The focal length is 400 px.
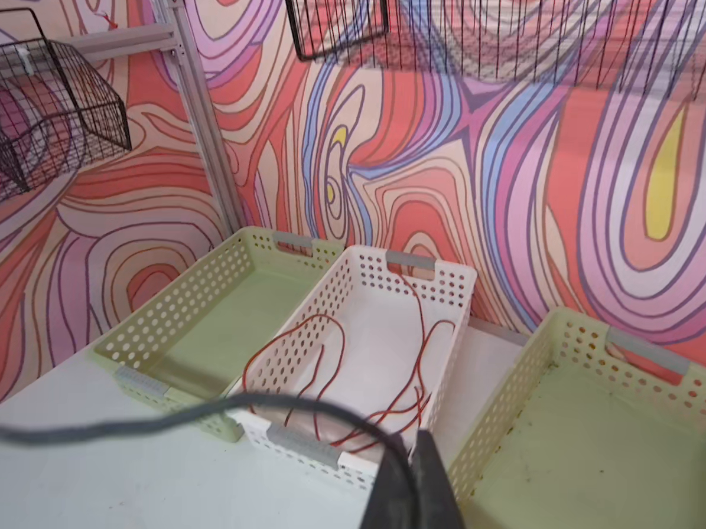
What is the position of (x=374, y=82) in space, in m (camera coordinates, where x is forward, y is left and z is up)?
(0.537, -0.031, 0.240)

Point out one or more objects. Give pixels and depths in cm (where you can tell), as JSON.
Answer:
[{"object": "reddish-brown cable", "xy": [322, 354]}, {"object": "black cable", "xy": [106, 430]}, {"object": "white basket", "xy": [448, 291], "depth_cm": 58.7}]

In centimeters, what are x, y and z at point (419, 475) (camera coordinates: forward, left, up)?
(7.9, -1.3, -3.8)

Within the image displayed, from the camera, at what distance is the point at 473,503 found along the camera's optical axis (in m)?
0.404

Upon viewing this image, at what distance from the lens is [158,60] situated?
0.697 m

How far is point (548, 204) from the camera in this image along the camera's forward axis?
0.465 m

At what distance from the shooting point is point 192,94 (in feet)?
2.415

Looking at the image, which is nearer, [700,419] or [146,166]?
[700,419]

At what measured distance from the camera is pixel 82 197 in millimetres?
679

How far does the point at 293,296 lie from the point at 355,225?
153 millimetres

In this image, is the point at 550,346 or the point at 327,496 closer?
the point at 327,496

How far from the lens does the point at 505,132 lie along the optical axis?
456 mm

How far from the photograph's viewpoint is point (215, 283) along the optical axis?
0.692 m

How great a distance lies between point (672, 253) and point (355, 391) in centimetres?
40.7

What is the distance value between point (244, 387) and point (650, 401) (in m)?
0.456

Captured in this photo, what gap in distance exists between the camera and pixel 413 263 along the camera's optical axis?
1.947 feet

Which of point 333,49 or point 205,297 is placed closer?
point 333,49

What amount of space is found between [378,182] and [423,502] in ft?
1.870
